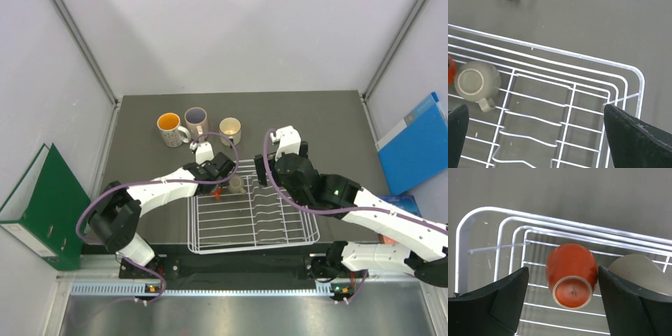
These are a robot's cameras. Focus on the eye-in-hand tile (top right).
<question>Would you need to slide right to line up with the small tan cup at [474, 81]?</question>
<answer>Nope.</answer>
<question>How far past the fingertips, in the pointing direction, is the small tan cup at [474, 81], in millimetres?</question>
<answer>131</answer>
